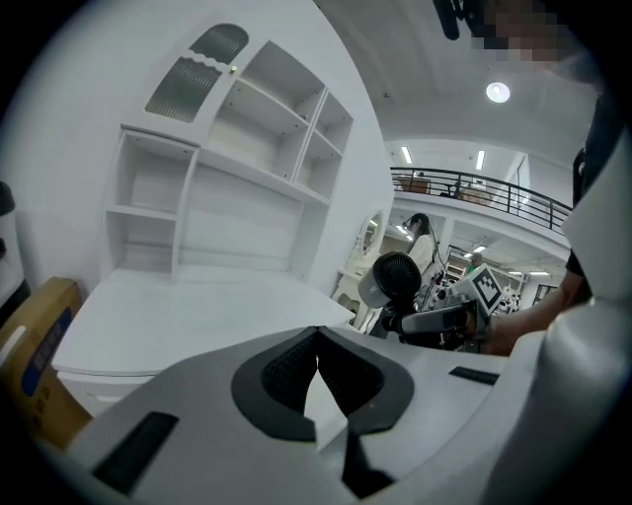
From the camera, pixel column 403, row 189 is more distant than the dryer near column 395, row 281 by 3.79 m.
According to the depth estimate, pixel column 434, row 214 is 3.14 m from the camera.
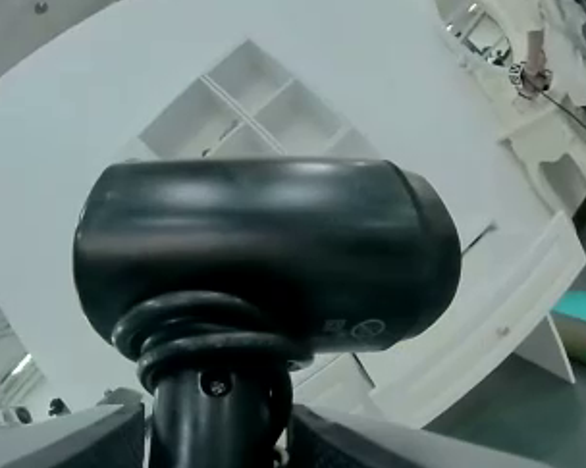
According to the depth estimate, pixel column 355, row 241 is 0.10 m from the camera.
